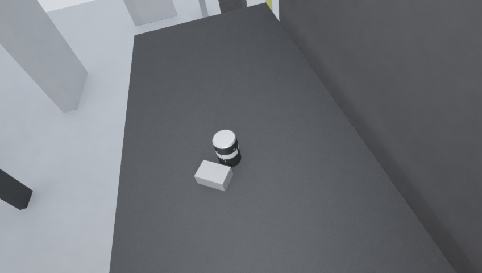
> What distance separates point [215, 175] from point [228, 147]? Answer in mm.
97
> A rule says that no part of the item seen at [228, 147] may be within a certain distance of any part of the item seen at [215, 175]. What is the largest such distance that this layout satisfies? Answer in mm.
15
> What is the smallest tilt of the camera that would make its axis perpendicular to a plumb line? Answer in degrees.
49
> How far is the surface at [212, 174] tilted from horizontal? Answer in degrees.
0
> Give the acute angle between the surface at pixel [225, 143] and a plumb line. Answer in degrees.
89
